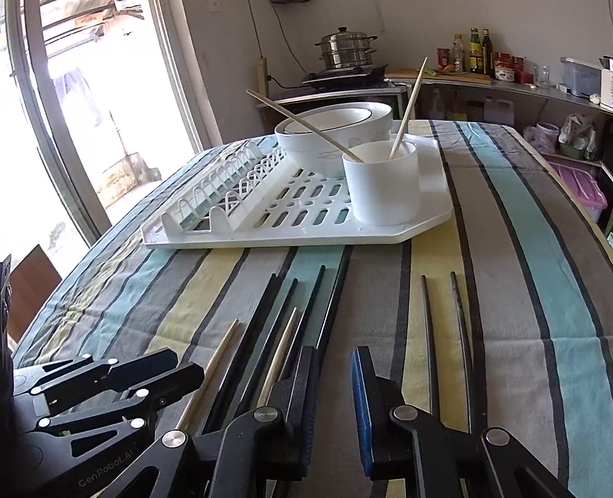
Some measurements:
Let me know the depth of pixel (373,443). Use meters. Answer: 0.063 meters
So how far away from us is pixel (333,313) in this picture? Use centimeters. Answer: 20.4 centimeters
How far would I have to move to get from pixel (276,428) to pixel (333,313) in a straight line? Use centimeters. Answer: 13.9 centimeters
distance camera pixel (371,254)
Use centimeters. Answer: 24.6 centimeters
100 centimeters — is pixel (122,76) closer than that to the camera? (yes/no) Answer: No
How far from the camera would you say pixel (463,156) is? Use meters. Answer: 0.376 meters
